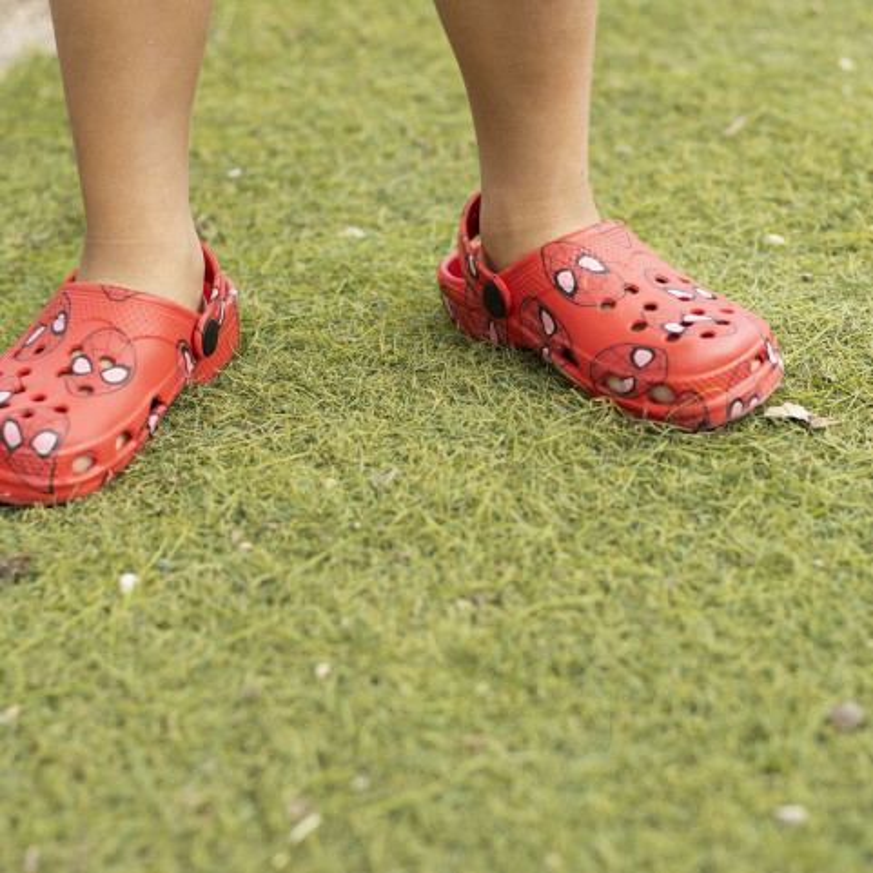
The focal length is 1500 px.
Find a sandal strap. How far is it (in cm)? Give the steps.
Pixel: (478, 265)
Edge pixels: (467, 202), (498, 316)
Span in the image = √((498 - 467)² + (316 - 202)²) = 118 px
Real span ≈ 5.7 cm
Distance from the camera = focal length × real span / span in the image = 1500 × 5.7 / 118 = 72.5 cm
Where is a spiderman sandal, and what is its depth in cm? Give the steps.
Pixel: (616, 325)
Edge pixels: (445, 260), (775, 387)
Span in the image = √((775 - 445)² + (387 - 260)²) = 354 px
Real span ≈ 16.3 cm
Distance from the camera = focal length × real span / span in the image = 1500 × 16.3 / 354 = 69.1 cm
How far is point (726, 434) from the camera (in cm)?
68.4
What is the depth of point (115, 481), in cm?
67.3
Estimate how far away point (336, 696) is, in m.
0.578
